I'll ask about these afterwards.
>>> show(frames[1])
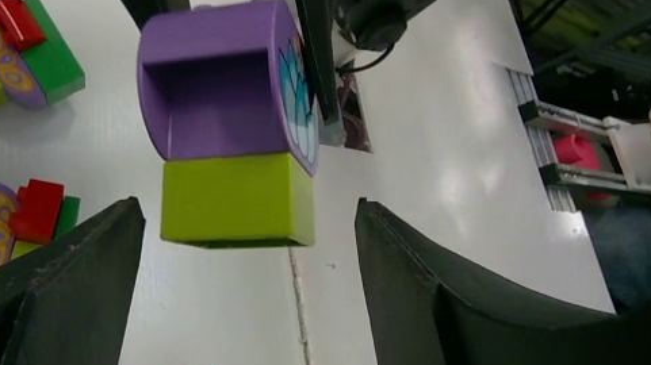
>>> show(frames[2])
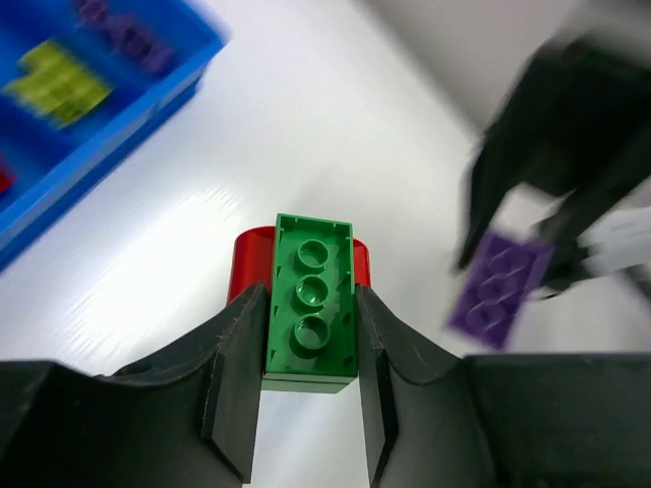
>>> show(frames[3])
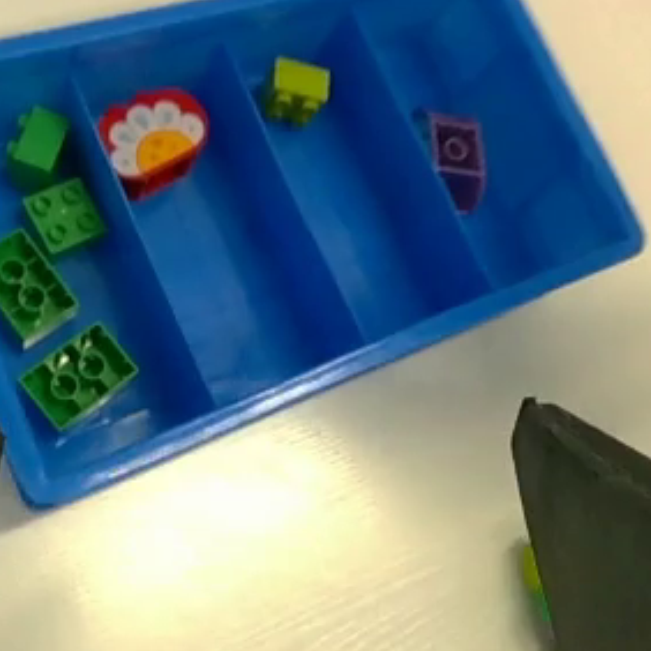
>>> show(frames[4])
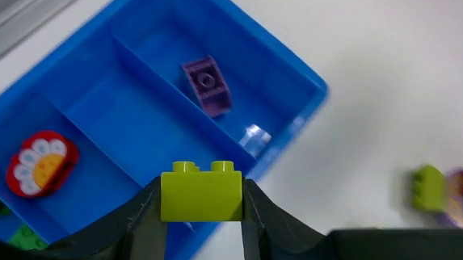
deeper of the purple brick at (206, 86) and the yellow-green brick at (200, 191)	the purple brick
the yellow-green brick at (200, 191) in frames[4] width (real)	2.0 cm
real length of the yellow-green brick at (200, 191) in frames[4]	3.3 cm
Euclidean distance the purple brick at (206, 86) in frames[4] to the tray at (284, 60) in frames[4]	7.6 cm
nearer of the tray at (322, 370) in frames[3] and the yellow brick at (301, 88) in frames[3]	the tray
